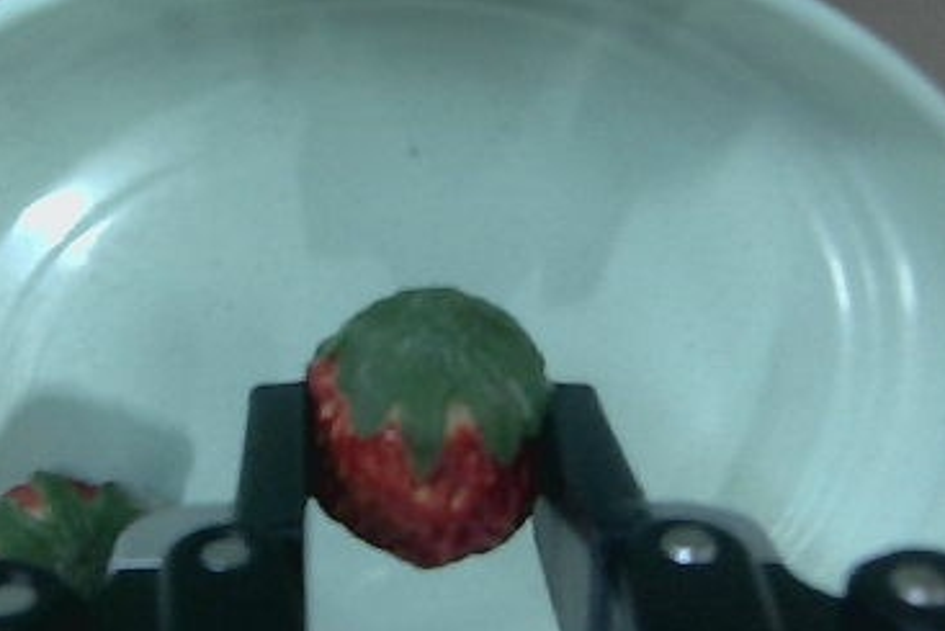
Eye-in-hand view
Left or right: where is the plate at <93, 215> relative to the jaws?
(1) left
(2) right
=> 1
Please find the distance between the strawberry at <431, 382> and the gripper's fingertips.
(1) 2 inches
(2) 1 inch
=> 2
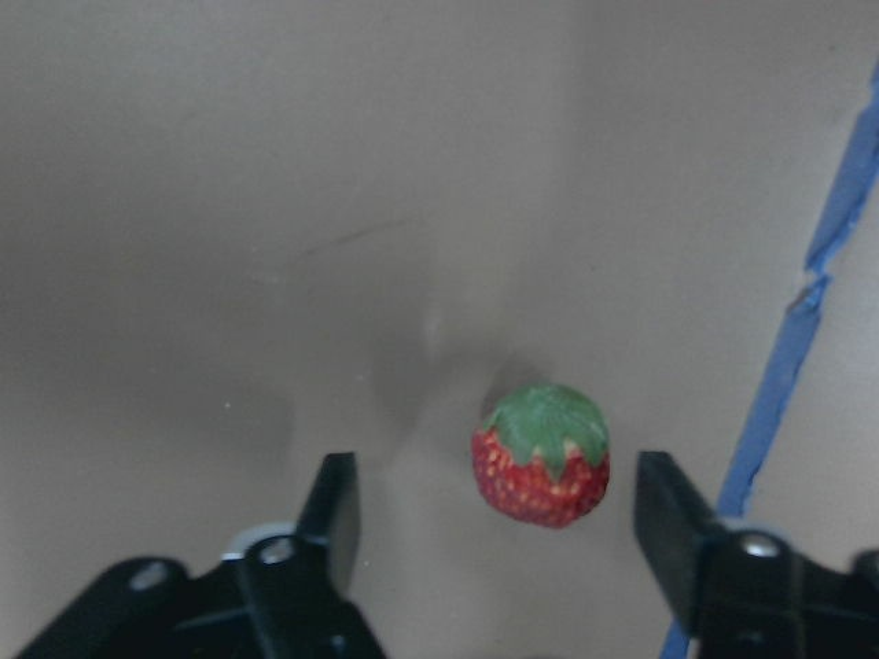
Please find the distance between the strawberry and the gripper's fingertips. Roughly is fine.
=> 1 inch
